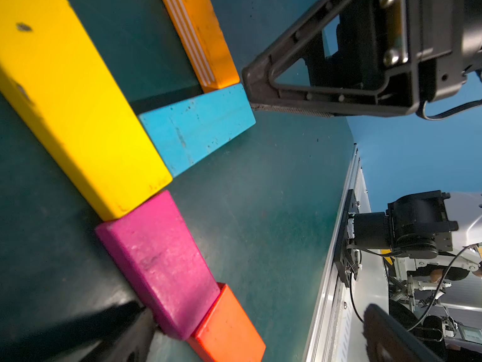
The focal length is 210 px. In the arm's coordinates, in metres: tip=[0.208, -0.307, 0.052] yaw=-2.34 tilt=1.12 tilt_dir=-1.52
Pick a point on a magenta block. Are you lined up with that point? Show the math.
Magenta block: at (147, 240)
Spot straight below the gripper: (214, 296)
Offset right in the image ≈ -0.040 m
Offset up in the image ≈ 0.027 m
Image right, in the arm's axes = (cos(yaw), sin(yaw)) = (cos(-2.34), sin(-2.34)) = (-0.696, -0.718)
Image up, in the arm's axes = (-sin(yaw), cos(yaw)) = (0.718, -0.696)
Move = offset right · image right + offset up · image up = -0.040 · (-0.696, -0.718) + 0.027 · (0.718, -0.696) = (0.047, 0.010) m
New position = tip + move = (0.208, -0.307) + (0.047, 0.010) = (0.255, -0.297) m
Length of the move = √(0.047² + 0.010²) = 0.048 m
Lined up (within 0.02 m)? 0.048 ≥ 0.02, so no
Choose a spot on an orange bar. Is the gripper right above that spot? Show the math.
Orange bar: at (187, 1)
Spot straight below the gripper: (214, 296)
Offset right in the image ≈ -0.035 m
Offset up in the image ≈ 0.147 m
Image right, in the arm's axes = (cos(yaw), sin(yaw)) = (cos(-2.34), sin(-2.34)) = (-0.696, -0.718)
Image up, in the arm's axes = (-sin(yaw), cos(yaw)) = (0.718, -0.696)
Move = offset right · image right + offset up · image up = -0.035 · (-0.696, -0.718) + 0.147 · (0.718, -0.696) = (0.130, -0.077) m
New position = tip + move = (0.208, -0.307) + (0.130, -0.077) = (0.338, -0.384) m
Length of the move = √(0.130² + (-0.077)²) = 0.151 m
Lined up (within 0.02 m)? 0.151 ≥ 0.02, so no
